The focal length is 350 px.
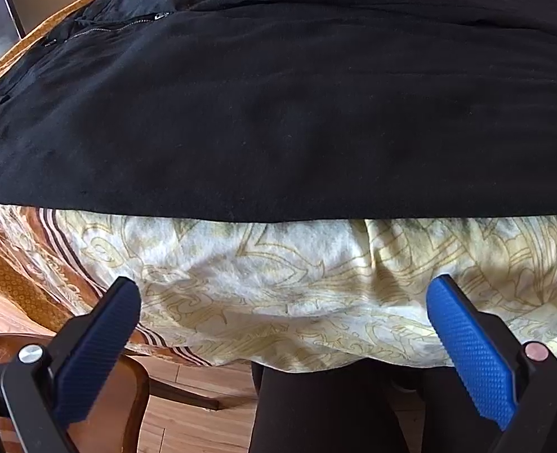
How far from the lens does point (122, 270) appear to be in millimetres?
152

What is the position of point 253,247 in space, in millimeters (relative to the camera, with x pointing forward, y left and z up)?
(127, 9, -8)

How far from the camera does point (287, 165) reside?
13.2cm

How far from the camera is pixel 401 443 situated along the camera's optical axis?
0.28 metres

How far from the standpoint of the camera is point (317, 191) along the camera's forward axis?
12.2cm

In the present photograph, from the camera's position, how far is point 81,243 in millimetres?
148

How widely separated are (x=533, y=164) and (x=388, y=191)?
79 millimetres

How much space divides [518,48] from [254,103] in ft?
0.68

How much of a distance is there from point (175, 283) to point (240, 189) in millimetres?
58

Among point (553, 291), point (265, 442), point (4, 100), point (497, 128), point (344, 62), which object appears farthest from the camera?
point (265, 442)

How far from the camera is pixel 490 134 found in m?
0.14

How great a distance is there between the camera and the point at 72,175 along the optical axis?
0.452ft

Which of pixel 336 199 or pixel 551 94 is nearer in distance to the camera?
pixel 336 199

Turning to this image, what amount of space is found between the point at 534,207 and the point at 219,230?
12.5 cm

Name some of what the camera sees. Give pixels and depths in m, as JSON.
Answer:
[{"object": "cream patterned cover", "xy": [286, 284], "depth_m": 0.137}, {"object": "wooden chair", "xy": [106, 431], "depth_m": 0.364}]

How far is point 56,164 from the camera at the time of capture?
144 millimetres

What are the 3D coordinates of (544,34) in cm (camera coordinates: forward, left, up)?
(19.7, -23.3, 15.7)

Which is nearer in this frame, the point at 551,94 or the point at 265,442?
the point at 551,94
